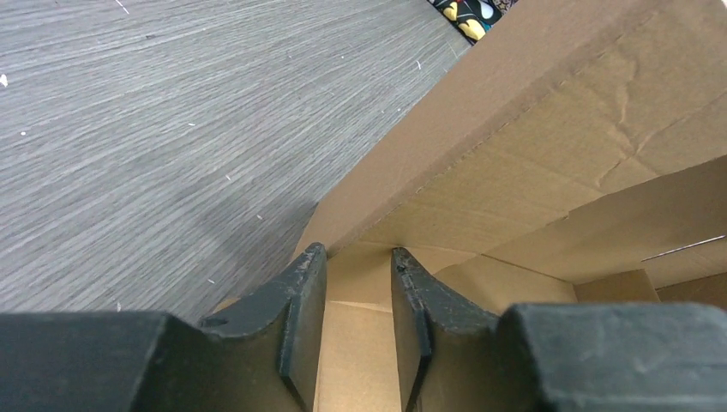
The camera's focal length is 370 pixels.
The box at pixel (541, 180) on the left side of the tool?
No.
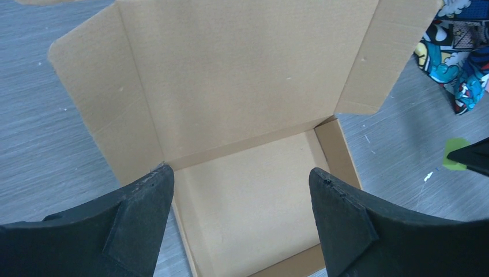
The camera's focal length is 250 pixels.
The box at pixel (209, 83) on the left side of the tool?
Yes.
